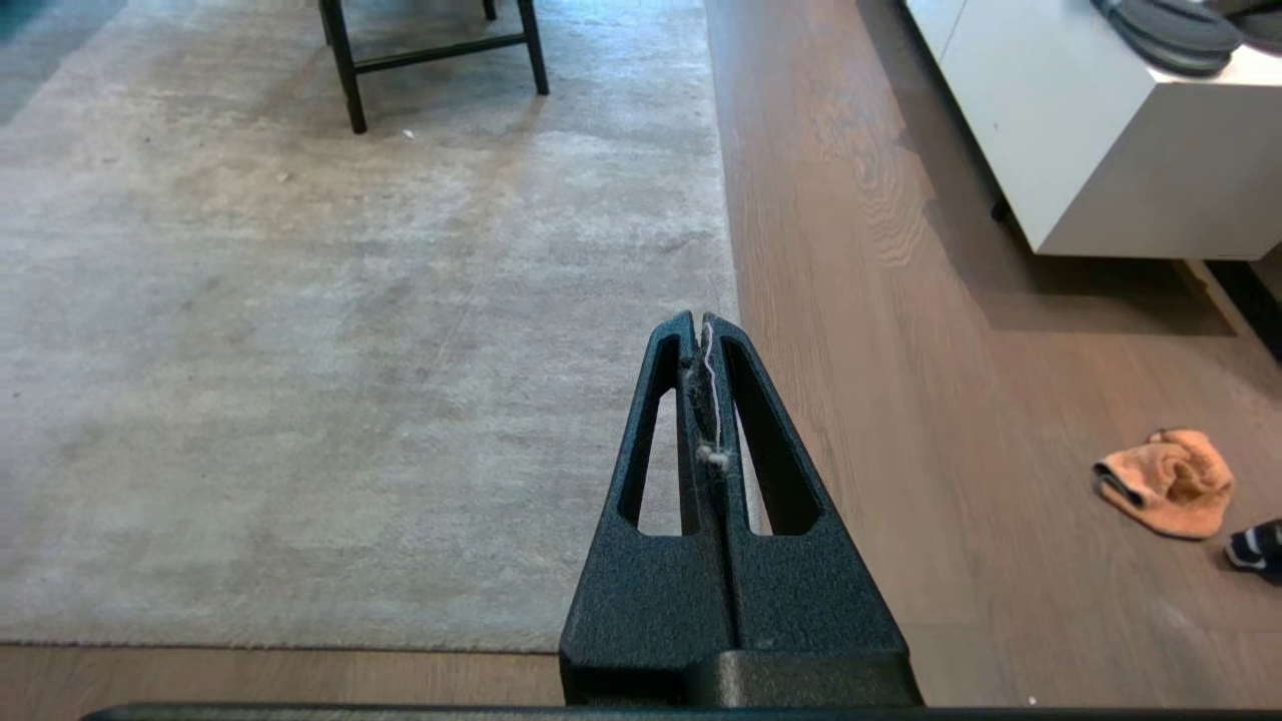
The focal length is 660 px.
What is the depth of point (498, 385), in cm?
98.2
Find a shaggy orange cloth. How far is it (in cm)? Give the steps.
Pixel: (1164, 479)
Endpoints: (1126, 512), (1225, 463)
Apparent size = √((1225 − 1126)² + (512 − 463)²) = 110 px
Real size ≈ 14.1 cm
Distance = focal length × real size ÷ apparent size = 660 × 14.1 ÷ 110 = 84.6 cm
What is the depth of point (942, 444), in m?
0.960
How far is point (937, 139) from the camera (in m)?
1.427
